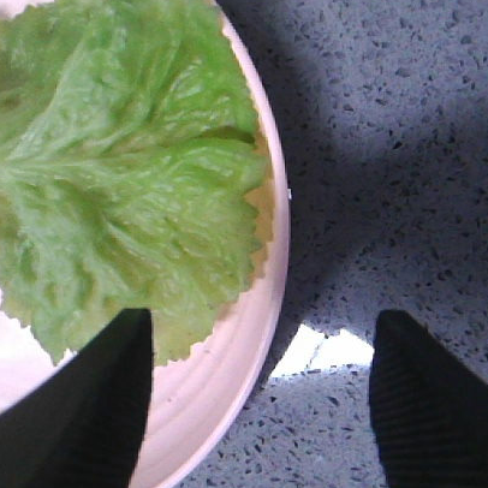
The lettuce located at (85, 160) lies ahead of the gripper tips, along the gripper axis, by 0.073 meters.
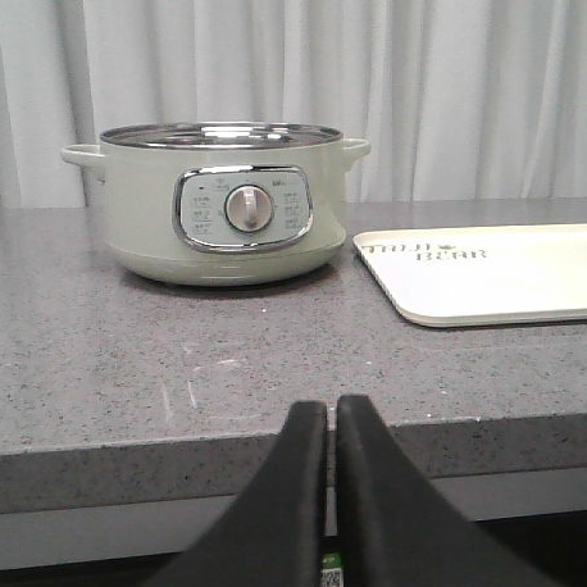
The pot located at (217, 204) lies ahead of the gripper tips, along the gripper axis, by 0.419 meters.
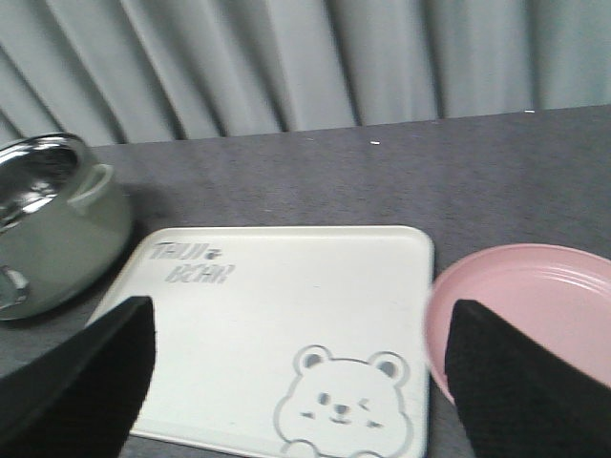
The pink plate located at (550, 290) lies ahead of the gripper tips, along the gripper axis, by 0.277 meters.
